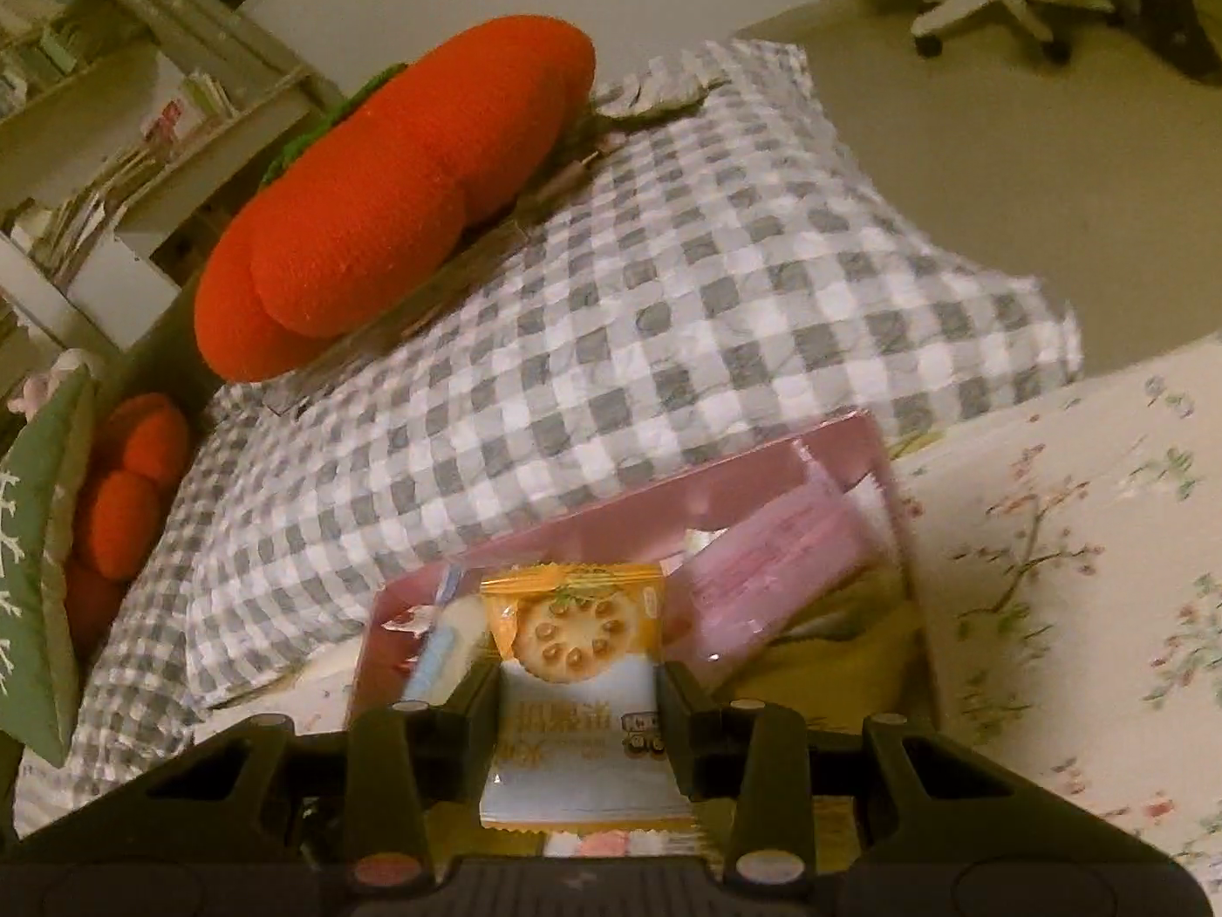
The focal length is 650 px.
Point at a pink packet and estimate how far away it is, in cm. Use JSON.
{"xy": [735, 595], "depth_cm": 19.8}
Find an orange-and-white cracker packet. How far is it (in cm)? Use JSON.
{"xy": [580, 749], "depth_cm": 13.0}
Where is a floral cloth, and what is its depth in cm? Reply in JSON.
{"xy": [1098, 531], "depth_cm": 17.6}
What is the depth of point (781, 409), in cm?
25.0
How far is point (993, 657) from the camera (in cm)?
18.1
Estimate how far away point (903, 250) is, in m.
0.24
